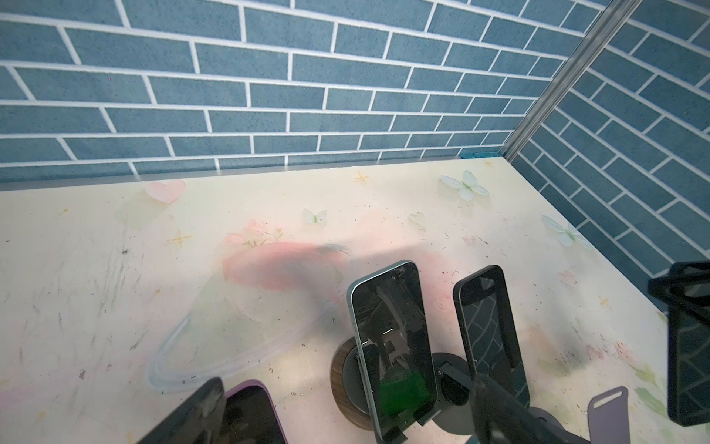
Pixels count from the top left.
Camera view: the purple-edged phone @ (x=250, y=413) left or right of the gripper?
left
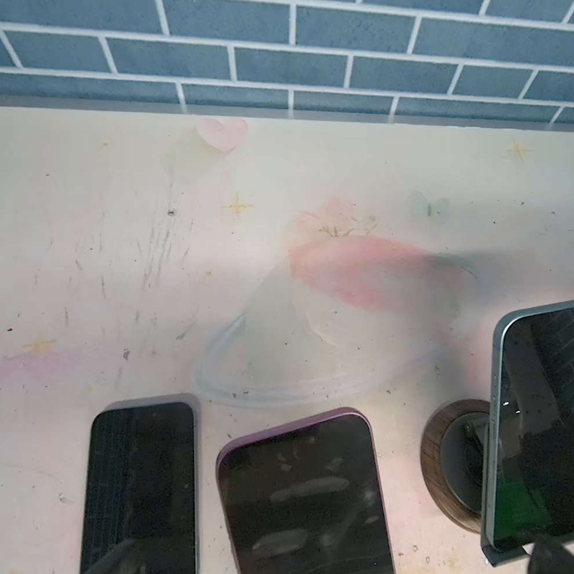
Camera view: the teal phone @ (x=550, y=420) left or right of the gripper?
right
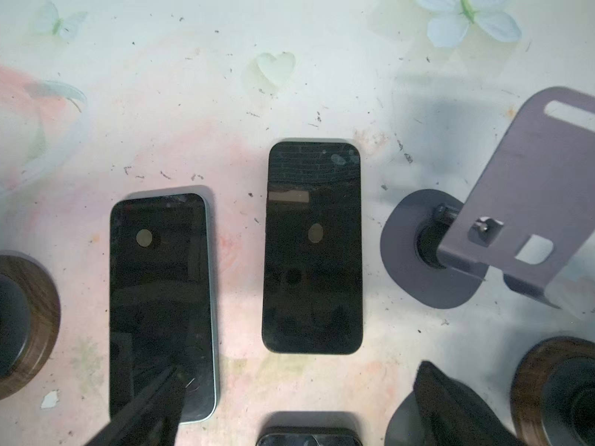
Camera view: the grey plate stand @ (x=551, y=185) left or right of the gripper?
right
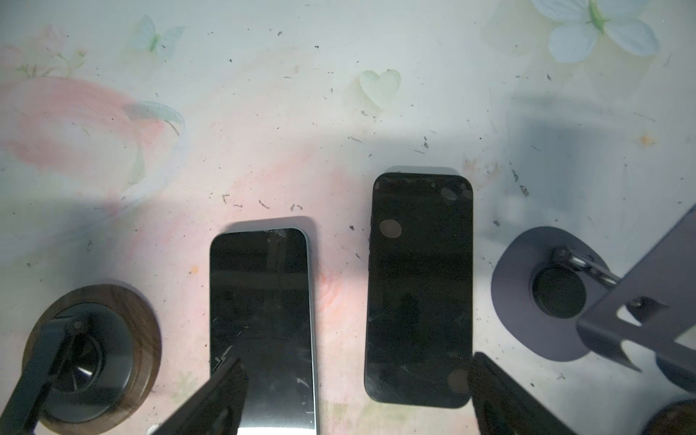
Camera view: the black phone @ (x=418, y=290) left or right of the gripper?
right
